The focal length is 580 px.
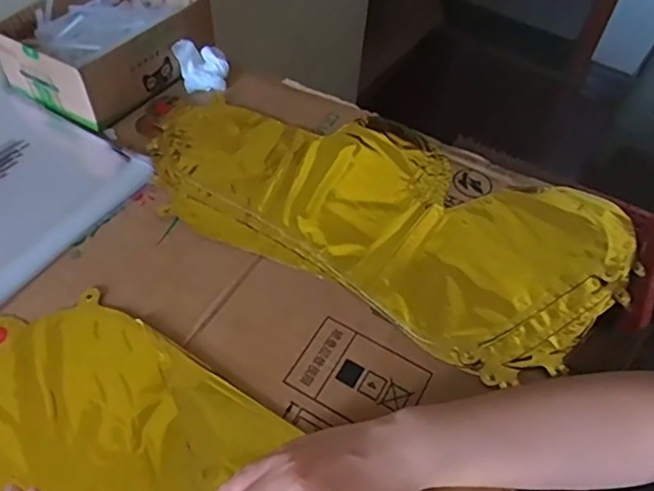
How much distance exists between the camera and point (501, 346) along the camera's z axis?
0.458 meters

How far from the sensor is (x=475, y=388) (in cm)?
43.5

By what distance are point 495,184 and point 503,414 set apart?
0.264 metres

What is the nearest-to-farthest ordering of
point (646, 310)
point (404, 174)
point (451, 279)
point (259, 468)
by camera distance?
point (259, 468)
point (451, 279)
point (404, 174)
point (646, 310)

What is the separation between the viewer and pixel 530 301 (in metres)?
0.490

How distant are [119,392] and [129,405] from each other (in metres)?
0.013

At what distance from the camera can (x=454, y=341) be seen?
17.88 inches

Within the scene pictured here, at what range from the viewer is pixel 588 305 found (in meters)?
0.495

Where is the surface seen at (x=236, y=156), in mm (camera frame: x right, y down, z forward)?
(-88, -86, 567)

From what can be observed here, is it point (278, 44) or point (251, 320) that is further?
point (278, 44)

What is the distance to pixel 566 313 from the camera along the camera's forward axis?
484 mm

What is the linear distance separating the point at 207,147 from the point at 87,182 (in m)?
0.116

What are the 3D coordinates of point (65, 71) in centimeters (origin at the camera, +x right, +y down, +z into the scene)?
(-23.9, -15.9, 53.3)

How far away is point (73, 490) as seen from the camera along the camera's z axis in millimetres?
358

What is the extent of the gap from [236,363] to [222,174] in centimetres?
19.9

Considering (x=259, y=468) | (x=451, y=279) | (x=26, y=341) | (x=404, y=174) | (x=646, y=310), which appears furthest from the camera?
(x=646, y=310)

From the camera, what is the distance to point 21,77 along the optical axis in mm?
589

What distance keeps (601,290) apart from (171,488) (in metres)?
0.381

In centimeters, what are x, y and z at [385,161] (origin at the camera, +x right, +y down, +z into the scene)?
(5.6, -8.0, 56.0)

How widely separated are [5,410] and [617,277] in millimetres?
497

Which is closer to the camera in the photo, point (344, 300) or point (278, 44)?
point (344, 300)

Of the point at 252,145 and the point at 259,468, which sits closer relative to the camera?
the point at 259,468

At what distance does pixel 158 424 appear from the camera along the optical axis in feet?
1.274
